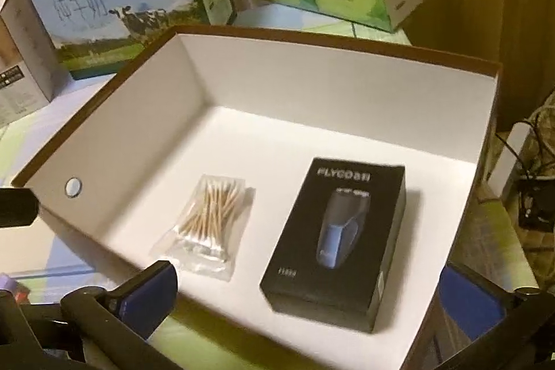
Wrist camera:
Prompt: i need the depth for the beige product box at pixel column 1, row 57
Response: about 519 millimetres

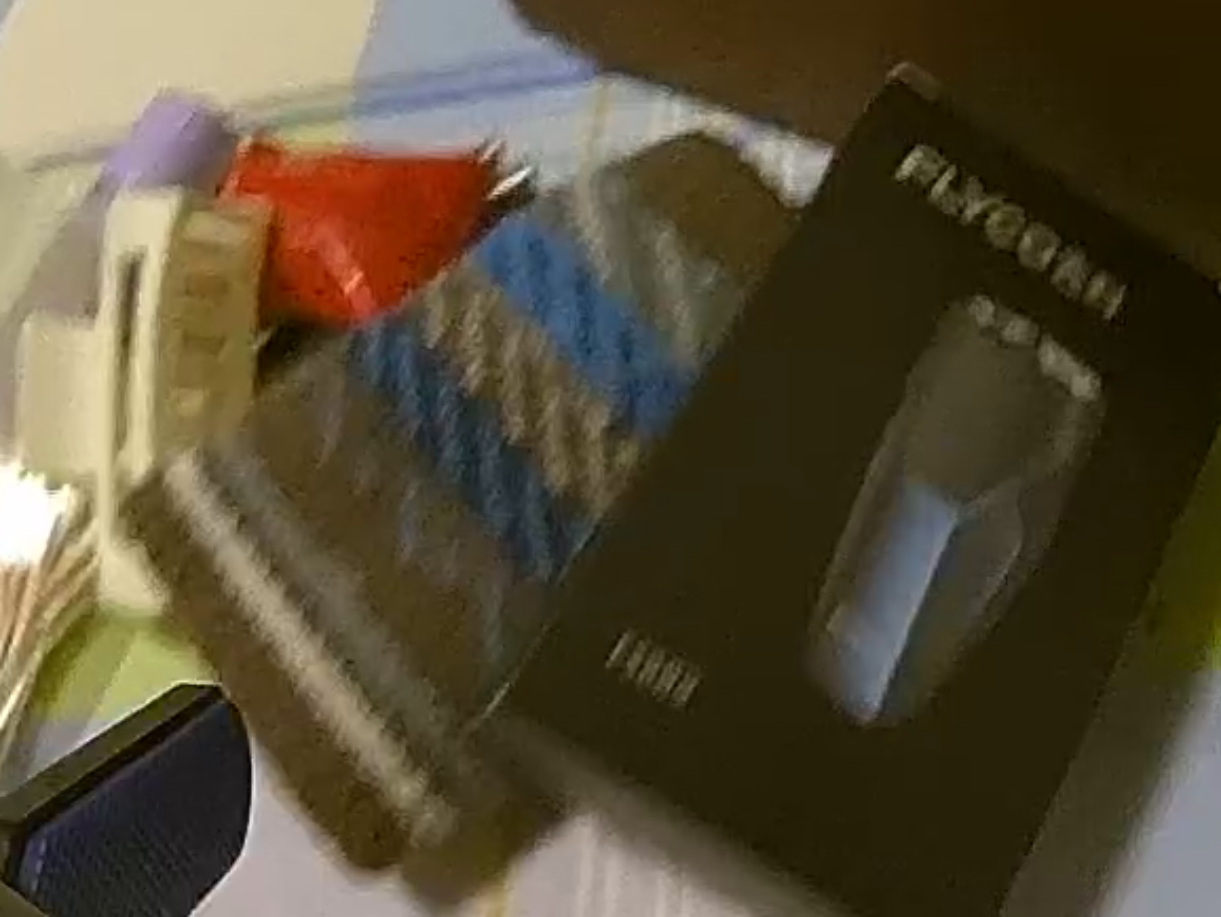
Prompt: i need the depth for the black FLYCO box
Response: about 215 millimetres

